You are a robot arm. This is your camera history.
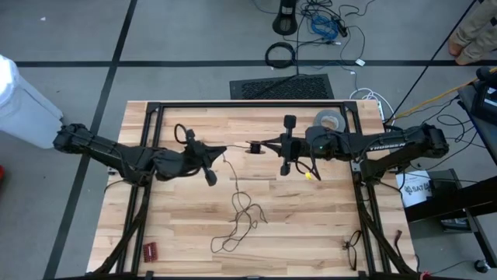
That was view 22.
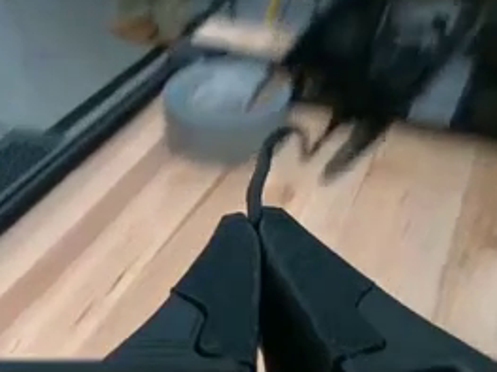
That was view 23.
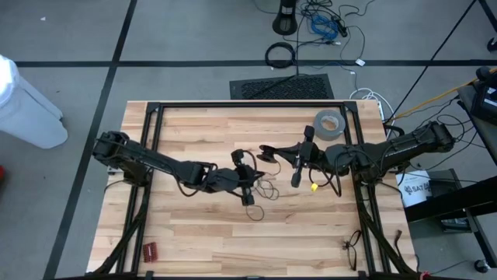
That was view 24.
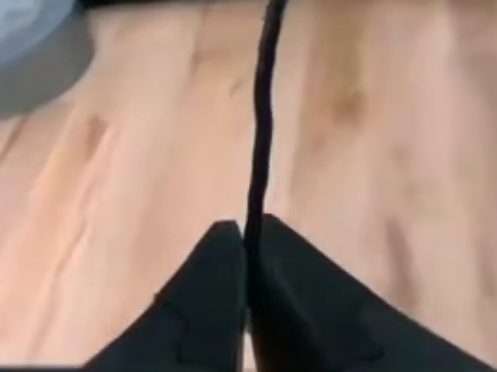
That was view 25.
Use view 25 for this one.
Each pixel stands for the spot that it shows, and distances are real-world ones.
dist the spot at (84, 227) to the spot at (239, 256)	31 cm
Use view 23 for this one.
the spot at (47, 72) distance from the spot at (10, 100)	23 cm
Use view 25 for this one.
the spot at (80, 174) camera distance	41 cm
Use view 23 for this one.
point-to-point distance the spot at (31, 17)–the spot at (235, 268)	290 cm
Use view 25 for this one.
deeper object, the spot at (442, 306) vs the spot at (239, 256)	The spot at (442, 306)
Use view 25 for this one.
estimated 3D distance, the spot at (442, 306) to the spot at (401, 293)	2 cm
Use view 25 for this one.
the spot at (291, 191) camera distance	37 cm
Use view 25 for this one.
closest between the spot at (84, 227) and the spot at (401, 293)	The spot at (401, 293)
